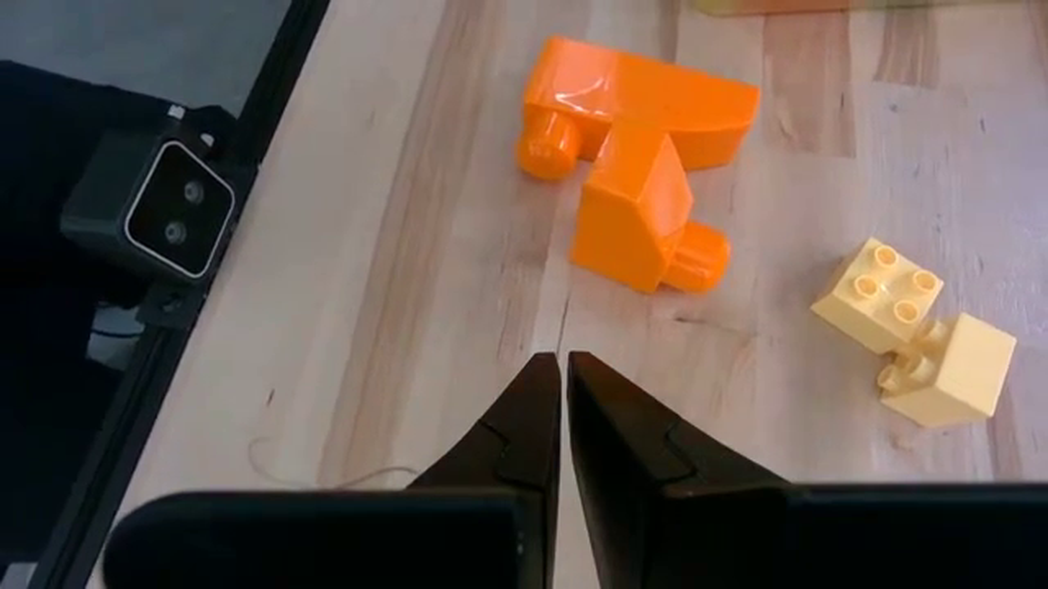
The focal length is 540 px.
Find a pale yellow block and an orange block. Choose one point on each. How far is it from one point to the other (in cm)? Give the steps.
Pale yellow block: at (875, 303), depth: about 19.9 cm
Orange block: at (642, 246), depth: about 19.2 cm
Difference in the image plane: about 9.2 cm
Depth difference = 19.9 - 19.2 = 0.7 cm
Straight-line distance = sqrt(difference in the image plane^2 + depth difference^2) = sqrt(9.2^2 + 0.7^2) = 9.2 cm
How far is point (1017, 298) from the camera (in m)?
0.219
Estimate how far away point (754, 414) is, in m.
0.205
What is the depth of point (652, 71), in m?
0.225
